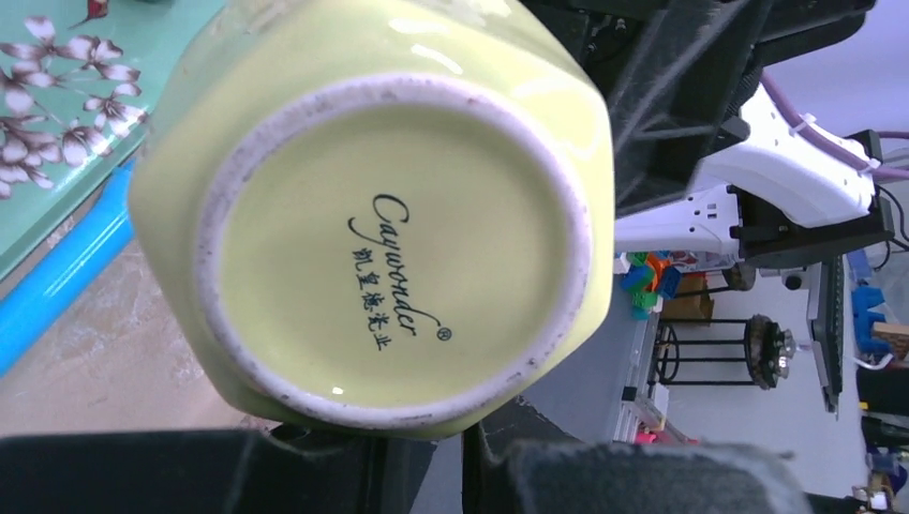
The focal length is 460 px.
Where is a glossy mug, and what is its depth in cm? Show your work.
Pixel: (370, 195)
Endpoints: (132, 218), (613, 218)
Apparent size = 613 - 132 = 481 px
Physical size ~ 7.1 cm
Distance = focal length * physical size / apparent size = 460 * 7.1 / 481 = 6.8 cm
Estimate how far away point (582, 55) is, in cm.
15.8
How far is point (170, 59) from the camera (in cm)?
42.3
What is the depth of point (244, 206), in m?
0.06
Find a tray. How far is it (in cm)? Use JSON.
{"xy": [89, 50], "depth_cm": 37.9}
